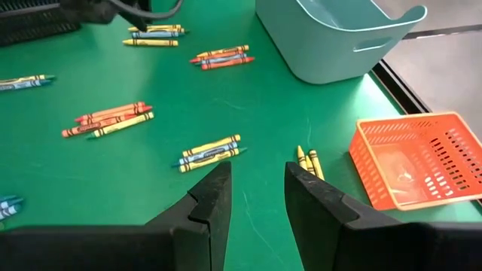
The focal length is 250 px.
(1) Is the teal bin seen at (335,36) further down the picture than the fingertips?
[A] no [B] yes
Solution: A
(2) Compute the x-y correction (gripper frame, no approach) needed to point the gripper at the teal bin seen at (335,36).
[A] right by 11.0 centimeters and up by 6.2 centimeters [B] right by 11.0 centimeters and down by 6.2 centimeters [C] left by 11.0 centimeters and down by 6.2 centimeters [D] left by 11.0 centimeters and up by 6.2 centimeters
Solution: A
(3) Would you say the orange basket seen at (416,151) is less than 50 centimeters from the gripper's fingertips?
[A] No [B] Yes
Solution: B
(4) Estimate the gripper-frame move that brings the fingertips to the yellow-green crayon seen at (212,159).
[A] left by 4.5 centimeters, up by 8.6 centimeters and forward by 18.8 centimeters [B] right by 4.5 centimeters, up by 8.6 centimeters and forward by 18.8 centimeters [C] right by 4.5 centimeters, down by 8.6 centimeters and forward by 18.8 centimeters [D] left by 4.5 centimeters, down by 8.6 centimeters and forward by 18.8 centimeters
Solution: D
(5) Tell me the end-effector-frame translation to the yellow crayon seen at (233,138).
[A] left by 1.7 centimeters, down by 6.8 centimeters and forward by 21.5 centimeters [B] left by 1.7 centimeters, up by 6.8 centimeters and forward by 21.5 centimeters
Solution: A
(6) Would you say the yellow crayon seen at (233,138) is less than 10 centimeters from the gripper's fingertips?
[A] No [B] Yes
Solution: A
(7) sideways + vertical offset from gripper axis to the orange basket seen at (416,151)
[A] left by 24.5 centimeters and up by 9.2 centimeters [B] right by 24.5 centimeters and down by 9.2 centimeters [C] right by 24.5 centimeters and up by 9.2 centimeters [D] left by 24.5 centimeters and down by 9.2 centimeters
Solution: B
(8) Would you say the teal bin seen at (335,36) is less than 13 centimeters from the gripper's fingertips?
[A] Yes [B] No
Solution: B
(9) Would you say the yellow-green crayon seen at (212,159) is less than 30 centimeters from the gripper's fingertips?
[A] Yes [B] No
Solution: A
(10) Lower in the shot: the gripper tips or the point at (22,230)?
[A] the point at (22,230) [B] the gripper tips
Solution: A
